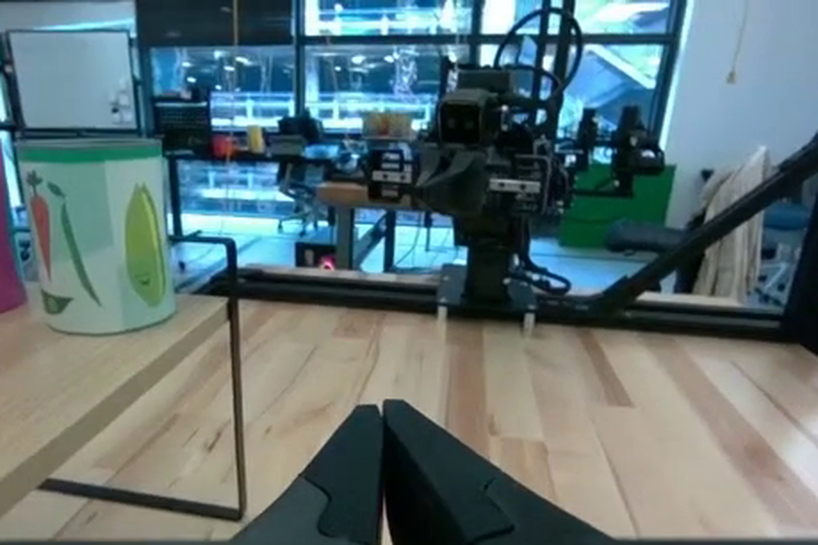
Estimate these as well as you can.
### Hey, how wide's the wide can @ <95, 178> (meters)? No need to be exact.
0.06

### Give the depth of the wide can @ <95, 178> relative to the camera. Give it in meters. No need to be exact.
0.24

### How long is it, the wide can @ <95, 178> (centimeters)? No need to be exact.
8

